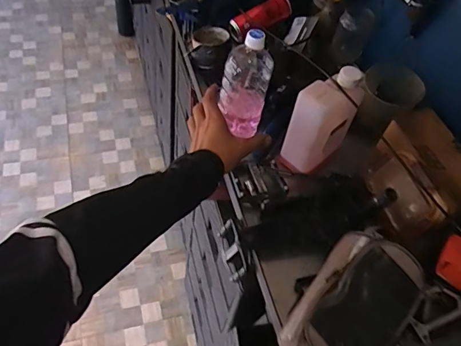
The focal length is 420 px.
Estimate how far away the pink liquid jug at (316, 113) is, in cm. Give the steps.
Opposite edges: (345, 65), (294, 172)
True size ~ 20.6 cm
Size in the image = sqrt((345 - 294)**2 + (172 - 65)**2) = 119 px
Distance = focal length * true size / size in the image = 420 * 20.6 / 119 = 72.7 cm
